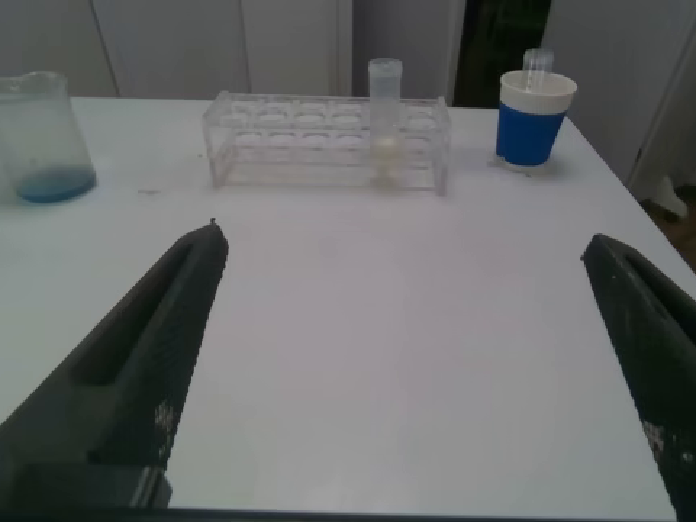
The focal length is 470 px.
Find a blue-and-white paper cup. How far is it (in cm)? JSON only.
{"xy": [532, 110], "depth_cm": 47.8}
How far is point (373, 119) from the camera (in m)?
0.47
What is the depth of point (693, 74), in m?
1.42
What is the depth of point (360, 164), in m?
0.48
